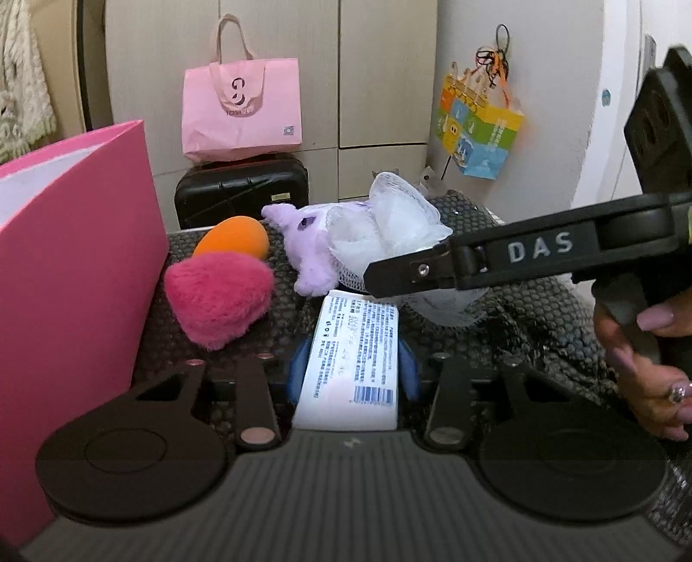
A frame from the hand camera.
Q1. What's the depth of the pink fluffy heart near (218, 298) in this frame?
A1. 6.1 inches.

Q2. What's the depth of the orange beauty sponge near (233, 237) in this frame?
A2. 7.7 inches.

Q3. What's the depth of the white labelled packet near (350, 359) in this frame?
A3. 4.7 inches.

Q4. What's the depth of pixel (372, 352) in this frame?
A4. 4.8 inches.

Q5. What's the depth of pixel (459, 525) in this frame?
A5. 1.4 inches.

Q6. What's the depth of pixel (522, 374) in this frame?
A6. 3.2 inches.

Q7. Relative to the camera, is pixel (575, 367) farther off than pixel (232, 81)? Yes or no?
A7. No.

